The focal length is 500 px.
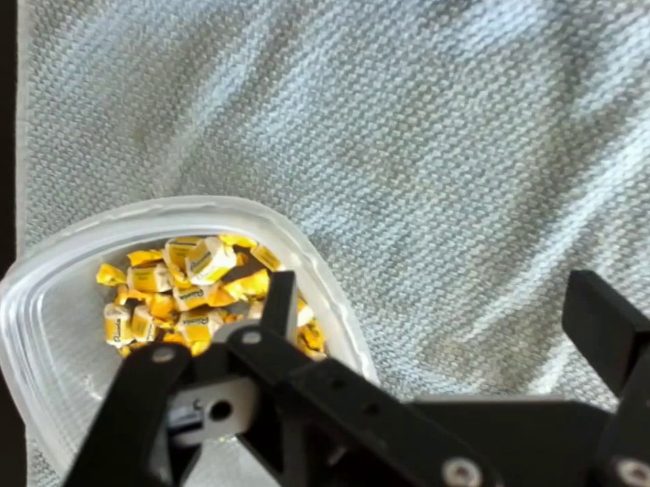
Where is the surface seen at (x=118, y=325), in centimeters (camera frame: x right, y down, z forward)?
(-11.2, 4.4, 27.3)

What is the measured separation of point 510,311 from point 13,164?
27.3cm

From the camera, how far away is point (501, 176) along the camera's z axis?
0.223m

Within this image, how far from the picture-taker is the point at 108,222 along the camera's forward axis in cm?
23.0

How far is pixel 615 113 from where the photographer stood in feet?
0.668

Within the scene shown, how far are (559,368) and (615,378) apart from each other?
12.5 cm

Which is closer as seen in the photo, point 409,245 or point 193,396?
point 193,396

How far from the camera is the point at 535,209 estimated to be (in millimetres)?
224

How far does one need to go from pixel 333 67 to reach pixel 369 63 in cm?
1.6

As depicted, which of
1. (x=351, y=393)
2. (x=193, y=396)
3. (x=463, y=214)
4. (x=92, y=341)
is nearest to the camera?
(x=351, y=393)

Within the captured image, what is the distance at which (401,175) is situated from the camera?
0.756 ft

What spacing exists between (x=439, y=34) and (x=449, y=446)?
0.184 m

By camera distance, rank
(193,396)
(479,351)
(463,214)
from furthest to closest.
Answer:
(479,351) > (463,214) > (193,396)

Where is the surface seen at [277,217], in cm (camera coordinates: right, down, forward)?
(-2.3, -1.3, 24.0)

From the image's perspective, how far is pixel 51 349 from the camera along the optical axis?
0.295 m

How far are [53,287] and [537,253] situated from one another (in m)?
0.250

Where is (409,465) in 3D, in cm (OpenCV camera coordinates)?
(1.2, 3.2, 7.0)

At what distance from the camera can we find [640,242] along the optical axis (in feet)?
0.718

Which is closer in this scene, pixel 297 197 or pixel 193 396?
pixel 193 396

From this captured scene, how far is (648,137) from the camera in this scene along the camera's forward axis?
8.05 inches

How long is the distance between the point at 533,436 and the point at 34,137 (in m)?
0.277

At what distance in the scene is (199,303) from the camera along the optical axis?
0.256 meters

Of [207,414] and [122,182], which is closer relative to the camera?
[207,414]
